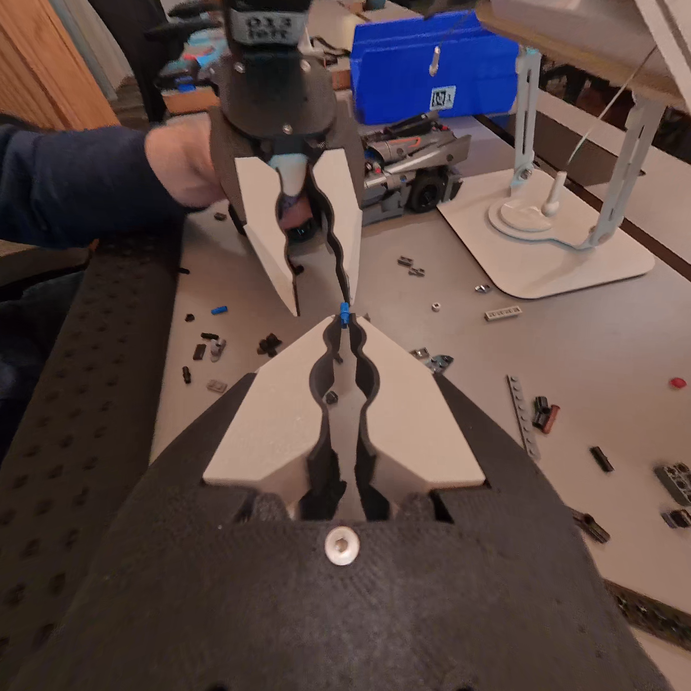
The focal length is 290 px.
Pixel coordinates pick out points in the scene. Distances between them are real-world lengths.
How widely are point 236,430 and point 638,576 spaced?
237mm

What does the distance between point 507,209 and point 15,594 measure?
1.676ft

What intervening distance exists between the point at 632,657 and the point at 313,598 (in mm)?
46

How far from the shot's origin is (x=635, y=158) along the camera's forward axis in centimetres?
22.3

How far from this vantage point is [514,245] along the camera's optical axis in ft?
1.050

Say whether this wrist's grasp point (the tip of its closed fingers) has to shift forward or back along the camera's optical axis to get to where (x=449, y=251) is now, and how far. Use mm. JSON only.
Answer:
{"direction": "forward", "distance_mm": 176}

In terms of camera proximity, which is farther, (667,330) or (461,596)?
(667,330)

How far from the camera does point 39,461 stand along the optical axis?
20.1cm

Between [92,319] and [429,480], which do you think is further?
[92,319]

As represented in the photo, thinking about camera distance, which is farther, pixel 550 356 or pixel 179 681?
pixel 550 356

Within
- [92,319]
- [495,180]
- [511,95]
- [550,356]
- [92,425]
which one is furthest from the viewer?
[511,95]

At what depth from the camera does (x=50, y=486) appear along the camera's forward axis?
0.626ft

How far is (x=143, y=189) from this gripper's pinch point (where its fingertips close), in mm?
280

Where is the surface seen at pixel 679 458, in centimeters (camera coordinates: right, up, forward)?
(22.4, -7.6, 19.4)

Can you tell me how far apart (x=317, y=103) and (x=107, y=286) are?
0.891 ft

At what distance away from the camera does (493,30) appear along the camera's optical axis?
0.273m

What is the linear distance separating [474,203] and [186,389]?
39.1 cm

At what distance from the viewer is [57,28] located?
1.730ft

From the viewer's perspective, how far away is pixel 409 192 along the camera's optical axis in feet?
1.137

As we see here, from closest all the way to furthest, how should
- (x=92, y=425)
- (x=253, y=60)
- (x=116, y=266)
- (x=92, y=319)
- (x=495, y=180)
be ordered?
(x=253, y=60), (x=92, y=425), (x=92, y=319), (x=116, y=266), (x=495, y=180)

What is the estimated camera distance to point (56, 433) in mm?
212

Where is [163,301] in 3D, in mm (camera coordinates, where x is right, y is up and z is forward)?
(-186, 45, 296)

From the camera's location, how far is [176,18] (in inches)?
49.80

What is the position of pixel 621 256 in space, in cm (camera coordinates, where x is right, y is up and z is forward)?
(28.4, 9.1, 29.8)

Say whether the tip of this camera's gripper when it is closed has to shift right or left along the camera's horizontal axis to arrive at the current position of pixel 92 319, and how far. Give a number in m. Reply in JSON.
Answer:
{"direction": "left", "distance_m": 0.241}

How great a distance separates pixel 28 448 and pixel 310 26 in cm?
136.7

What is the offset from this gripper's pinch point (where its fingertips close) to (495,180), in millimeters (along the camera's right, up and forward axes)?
(205, 210, 243)
